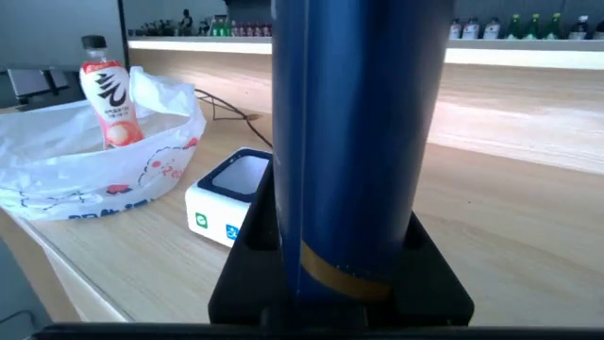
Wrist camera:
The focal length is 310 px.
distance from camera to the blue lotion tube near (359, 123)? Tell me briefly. The camera is separated from the blue lotion tube near (359, 123) by 1.9 in.
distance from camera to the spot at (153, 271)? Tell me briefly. The camera is separated from the spot at (153, 271) by 12.3 in.
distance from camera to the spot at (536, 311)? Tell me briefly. The camera is separated from the spot at (536, 311) by 10.0 in.
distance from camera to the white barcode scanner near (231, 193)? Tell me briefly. The camera is separated from the white barcode scanner near (231, 193) by 13.0 in.
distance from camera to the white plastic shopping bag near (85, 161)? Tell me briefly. The camera is separated from the white plastic shopping bag near (85, 161) by 14.9 in.
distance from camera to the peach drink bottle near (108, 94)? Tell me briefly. The camera is separated from the peach drink bottle near (108, 94) by 18.0 in.
